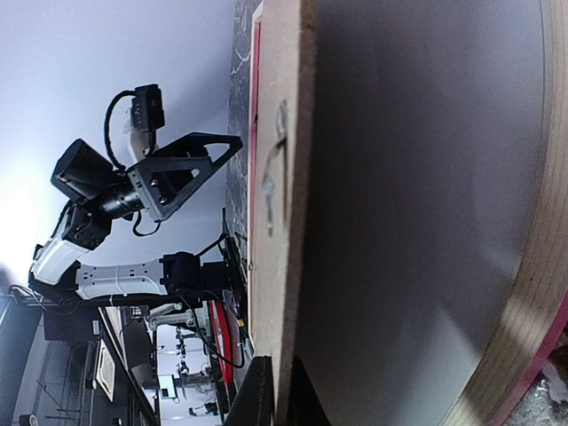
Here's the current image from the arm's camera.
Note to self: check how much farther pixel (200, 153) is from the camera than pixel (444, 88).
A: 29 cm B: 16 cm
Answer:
A: 29 cm
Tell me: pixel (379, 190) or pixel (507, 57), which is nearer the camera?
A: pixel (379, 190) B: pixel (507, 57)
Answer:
B: pixel (507, 57)
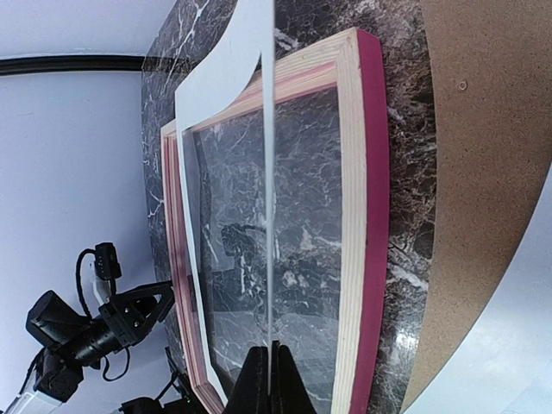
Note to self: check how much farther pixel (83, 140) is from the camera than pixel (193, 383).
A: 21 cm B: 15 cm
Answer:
B: 15 cm
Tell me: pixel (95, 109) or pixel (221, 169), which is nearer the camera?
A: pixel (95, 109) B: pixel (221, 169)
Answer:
B: pixel (221, 169)
